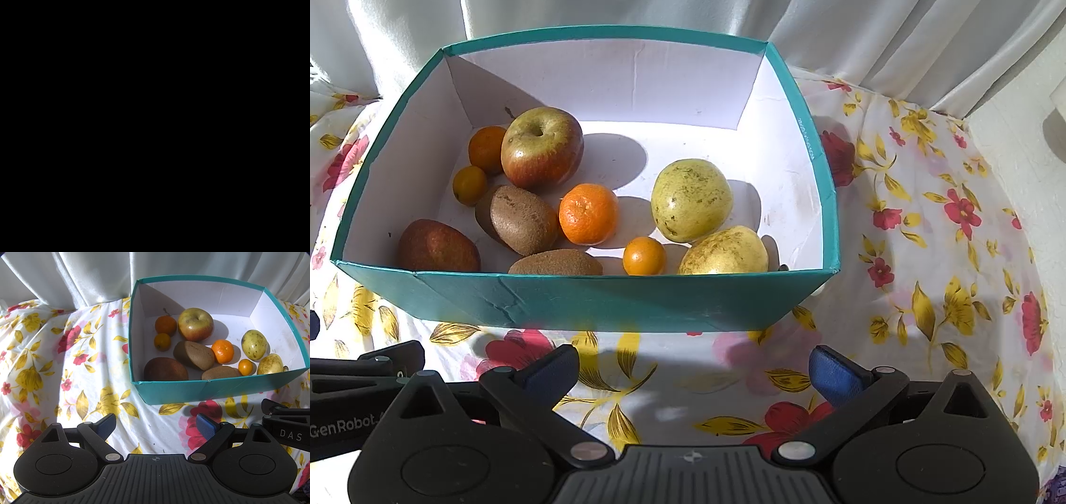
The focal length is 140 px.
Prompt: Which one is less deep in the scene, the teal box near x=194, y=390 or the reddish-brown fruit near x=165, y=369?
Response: teal box

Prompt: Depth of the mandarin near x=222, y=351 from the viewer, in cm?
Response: 22.9

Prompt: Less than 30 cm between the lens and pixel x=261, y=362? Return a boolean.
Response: true

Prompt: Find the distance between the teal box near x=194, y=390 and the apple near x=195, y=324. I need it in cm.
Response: 12.6

